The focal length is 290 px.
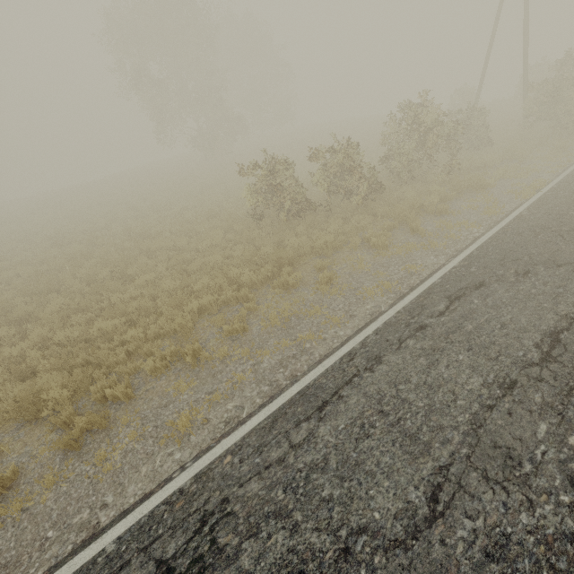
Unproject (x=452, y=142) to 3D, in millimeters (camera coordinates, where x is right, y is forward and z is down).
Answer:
(7383, 12805, -6462)

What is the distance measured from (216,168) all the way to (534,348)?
28824mm

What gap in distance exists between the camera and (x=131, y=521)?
3.75 meters

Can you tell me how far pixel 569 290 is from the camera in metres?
5.58

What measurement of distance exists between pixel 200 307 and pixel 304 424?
4760mm

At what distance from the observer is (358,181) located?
11.4m

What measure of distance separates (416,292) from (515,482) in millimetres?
3932

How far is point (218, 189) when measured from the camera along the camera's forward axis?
19.6 metres

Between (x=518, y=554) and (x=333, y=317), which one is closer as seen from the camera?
(x=518, y=554)

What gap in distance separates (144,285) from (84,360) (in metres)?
3.14

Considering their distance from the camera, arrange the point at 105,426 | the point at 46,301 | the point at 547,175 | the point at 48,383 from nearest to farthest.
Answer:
1. the point at 105,426
2. the point at 48,383
3. the point at 46,301
4. the point at 547,175

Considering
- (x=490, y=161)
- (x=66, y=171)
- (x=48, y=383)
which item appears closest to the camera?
(x=48, y=383)

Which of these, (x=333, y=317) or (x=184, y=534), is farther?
(x=333, y=317)

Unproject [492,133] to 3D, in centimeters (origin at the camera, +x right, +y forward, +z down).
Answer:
(1271, 1772, -950)

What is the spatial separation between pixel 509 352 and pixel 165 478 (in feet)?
18.8

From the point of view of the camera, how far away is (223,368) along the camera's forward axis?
19.5 ft

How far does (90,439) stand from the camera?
5.11 metres

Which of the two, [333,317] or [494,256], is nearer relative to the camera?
[333,317]

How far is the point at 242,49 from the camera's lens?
33.6m

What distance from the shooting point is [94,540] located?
366 cm
